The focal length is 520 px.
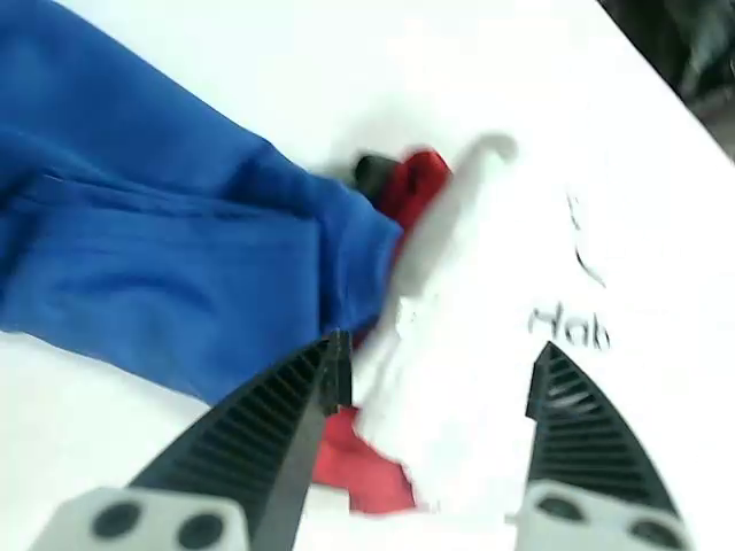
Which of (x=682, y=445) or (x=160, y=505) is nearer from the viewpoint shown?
(x=160, y=505)

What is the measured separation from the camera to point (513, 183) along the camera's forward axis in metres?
0.216

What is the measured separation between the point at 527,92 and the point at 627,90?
101 mm

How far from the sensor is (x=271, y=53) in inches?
9.93

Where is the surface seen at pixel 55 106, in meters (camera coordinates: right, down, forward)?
(-0.126, -0.066, 0.202)

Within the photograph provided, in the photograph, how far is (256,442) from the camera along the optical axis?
93 millimetres

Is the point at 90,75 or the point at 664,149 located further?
the point at 664,149

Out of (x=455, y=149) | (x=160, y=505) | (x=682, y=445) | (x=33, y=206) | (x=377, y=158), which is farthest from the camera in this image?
(x=682, y=445)

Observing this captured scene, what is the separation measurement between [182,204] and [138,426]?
92 millimetres

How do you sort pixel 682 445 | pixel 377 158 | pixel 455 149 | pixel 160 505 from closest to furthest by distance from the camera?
pixel 160 505 < pixel 377 158 < pixel 455 149 < pixel 682 445

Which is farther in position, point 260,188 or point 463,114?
point 463,114

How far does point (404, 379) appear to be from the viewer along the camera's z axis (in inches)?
7.90

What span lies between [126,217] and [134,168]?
0.024 meters

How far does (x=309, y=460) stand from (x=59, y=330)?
13.2 cm

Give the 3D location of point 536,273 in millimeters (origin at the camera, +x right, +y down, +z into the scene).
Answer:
(70, -1, 229)

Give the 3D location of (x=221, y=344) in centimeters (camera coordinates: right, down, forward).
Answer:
(-6.0, 2.7, 19.9)

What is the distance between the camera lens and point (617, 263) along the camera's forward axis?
35.7 centimetres

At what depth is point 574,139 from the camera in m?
0.348

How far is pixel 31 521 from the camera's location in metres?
0.191

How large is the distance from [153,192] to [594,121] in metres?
0.292

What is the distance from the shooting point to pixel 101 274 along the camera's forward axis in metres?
0.190

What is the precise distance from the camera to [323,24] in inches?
10.51

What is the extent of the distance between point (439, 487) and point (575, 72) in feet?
0.942
